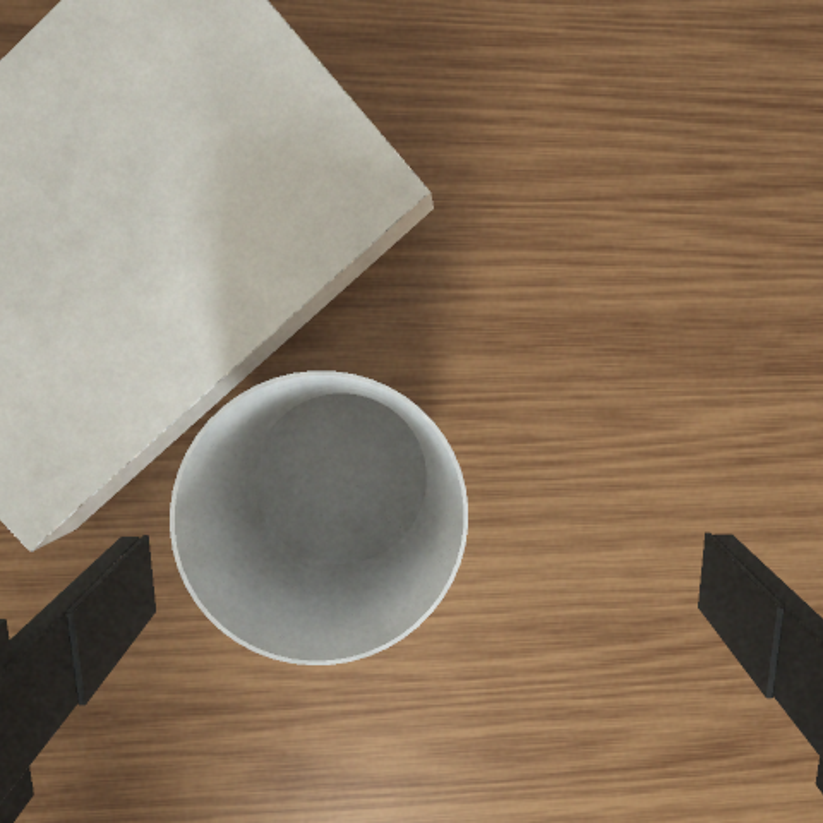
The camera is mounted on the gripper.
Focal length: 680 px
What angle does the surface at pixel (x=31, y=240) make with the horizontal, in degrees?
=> 9
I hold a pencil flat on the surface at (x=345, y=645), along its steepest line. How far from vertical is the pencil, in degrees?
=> 1
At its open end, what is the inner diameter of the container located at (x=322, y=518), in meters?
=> 0.073
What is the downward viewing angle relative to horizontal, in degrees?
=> 87
